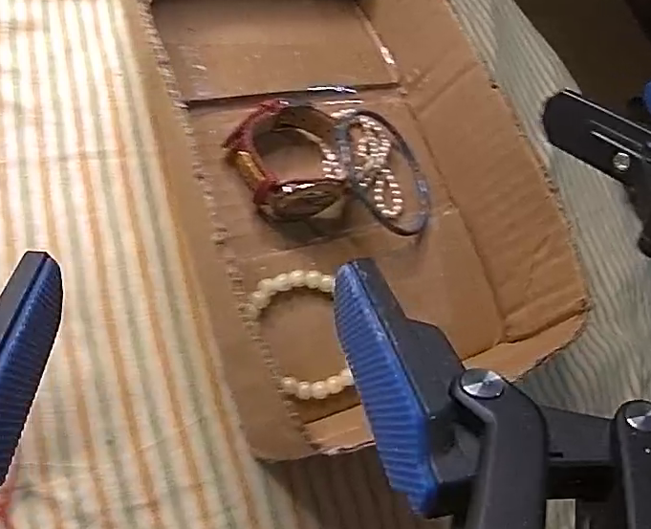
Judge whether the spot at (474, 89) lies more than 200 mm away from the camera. yes
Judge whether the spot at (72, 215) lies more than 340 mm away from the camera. no
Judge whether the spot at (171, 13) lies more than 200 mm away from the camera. yes
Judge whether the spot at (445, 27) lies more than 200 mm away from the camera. yes
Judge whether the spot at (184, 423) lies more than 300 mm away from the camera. no
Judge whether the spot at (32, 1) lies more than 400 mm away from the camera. no
